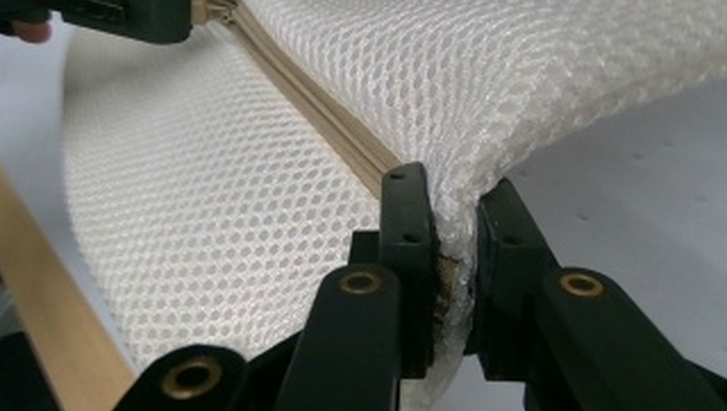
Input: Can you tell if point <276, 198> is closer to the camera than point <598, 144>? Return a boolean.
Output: true
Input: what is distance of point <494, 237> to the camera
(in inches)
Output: 3.0
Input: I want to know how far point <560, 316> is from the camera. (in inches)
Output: 2.5
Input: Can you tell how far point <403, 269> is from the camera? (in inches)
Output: 3.0
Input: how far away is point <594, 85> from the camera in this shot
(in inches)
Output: 3.7
